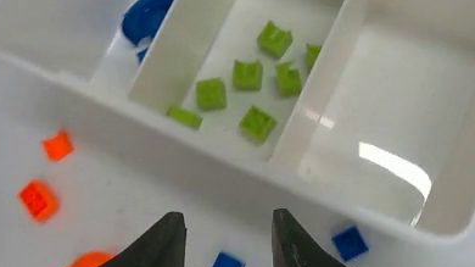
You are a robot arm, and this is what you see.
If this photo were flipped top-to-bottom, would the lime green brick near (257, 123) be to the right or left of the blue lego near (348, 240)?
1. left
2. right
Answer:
1
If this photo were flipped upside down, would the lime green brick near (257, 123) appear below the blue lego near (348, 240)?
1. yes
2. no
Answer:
1
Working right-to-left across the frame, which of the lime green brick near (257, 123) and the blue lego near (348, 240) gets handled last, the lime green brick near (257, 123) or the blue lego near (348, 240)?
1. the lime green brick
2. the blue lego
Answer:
1
